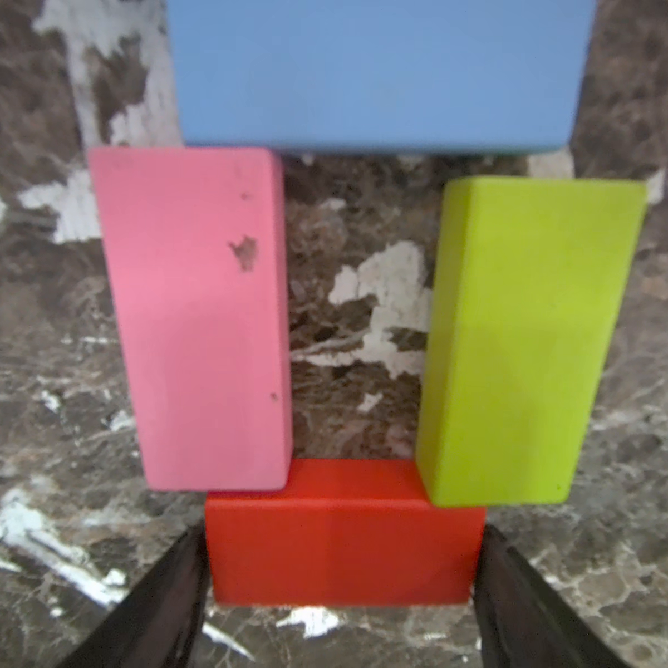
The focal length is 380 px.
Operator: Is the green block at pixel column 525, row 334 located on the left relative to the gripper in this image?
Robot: No.
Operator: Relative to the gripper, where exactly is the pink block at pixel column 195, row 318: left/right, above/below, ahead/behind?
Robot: 2.6 cm left, 6.1 cm up and 0.3 cm back in the gripper frame.
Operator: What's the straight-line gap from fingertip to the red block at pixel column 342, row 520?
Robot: Looks like 1.9 cm.
